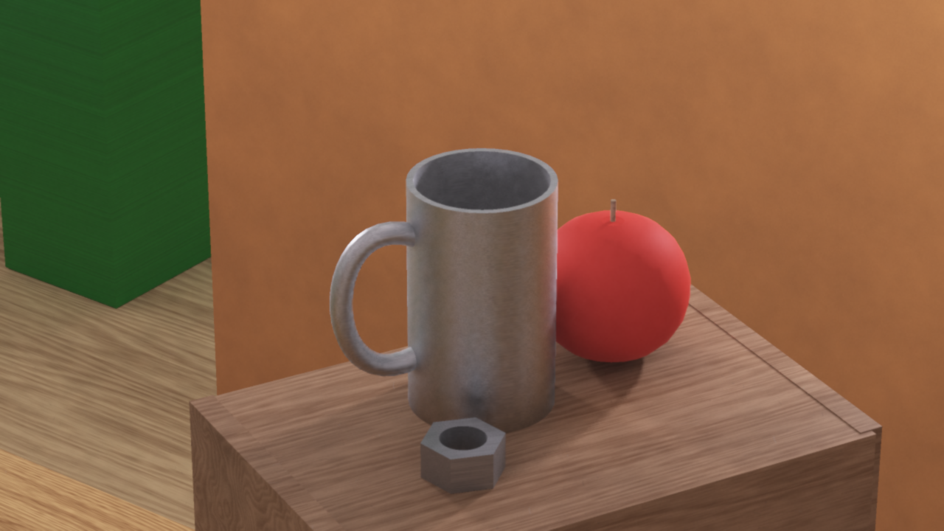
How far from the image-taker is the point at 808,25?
2.023 meters

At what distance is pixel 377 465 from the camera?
1.330 meters

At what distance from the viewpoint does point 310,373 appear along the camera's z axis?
1403mm

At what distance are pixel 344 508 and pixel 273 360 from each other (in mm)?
1157

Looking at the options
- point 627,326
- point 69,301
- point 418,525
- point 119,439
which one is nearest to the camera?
point 418,525

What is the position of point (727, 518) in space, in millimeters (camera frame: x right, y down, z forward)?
(109, 108, 1331)

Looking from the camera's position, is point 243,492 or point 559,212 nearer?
point 243,492

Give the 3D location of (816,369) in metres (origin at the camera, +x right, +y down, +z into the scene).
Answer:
(0.235, 0.071, 2.124)

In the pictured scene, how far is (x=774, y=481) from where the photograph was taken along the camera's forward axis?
1.336m

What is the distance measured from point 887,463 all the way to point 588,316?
783mm

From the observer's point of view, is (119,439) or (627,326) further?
(119,439)

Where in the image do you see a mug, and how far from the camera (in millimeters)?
(468, 289), 1322 millimeters

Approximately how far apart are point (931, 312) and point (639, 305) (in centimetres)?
71.1

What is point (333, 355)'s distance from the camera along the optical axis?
7.900 ft

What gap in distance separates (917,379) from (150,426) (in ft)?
5.356

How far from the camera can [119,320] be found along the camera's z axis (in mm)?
3794

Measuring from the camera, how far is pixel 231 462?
134.8 cm

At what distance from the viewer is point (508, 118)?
7.249ft
